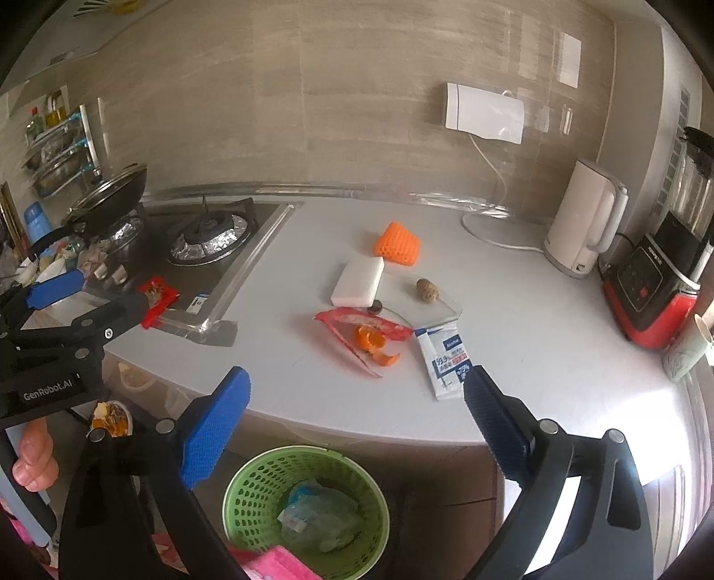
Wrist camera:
distance from camera to the spot at <384, 398>? Use m. Reply in plain English.
0.316 m from the camera.
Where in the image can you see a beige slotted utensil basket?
I can't answer that: there isn't a beige slotted utensil basket in the photo.
Give the pixel coordinates of the wipe packet.
<446, 362>
Hey, which is nearer the camera, the spot at <413, 405> or the spot at <211, 451>? Reply in plain English.
The spot at <211, 451> is closest.
Locate a white block and estimate the distance from the camera (m).
<359, 281>, 0.426 m
At which pixel can you see a red wrapper, and how far away, in m?
<357, 319>, 0.368 m
